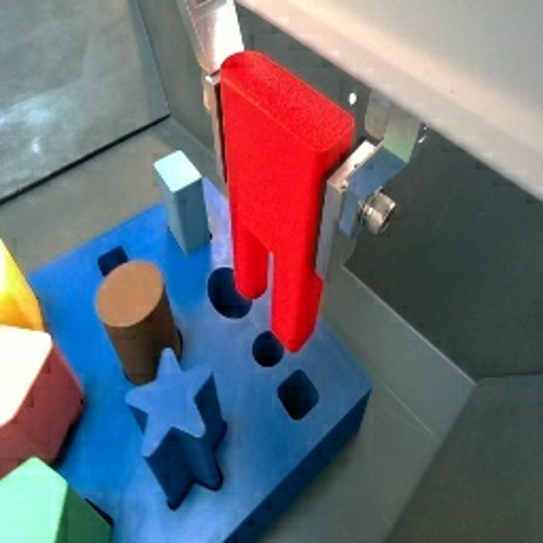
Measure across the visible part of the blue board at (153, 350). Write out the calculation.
Real span ≈ 23.9 cm
Edge pixels: (72, 250), (283, 510)
Apparent span = sqrt((283 - 72)^2 + (510 - 250)^2) = 335 px
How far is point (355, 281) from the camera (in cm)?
33.0
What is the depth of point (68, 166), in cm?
45.7
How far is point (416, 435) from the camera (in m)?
0.247
